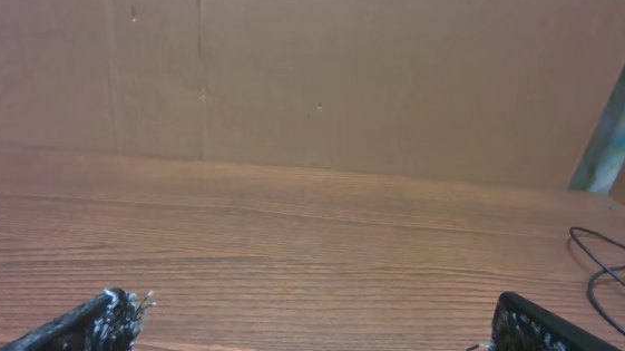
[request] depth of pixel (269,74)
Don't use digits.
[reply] Twenty-three inches.
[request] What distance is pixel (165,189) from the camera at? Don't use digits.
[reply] Twenty-one inches.
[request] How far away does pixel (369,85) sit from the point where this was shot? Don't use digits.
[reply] Twenty-three inches.
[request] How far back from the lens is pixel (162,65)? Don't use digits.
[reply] Twenty-three inches.
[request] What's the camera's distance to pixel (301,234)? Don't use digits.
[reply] Eighteen inches.
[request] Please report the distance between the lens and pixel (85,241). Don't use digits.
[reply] Sixteen inches.
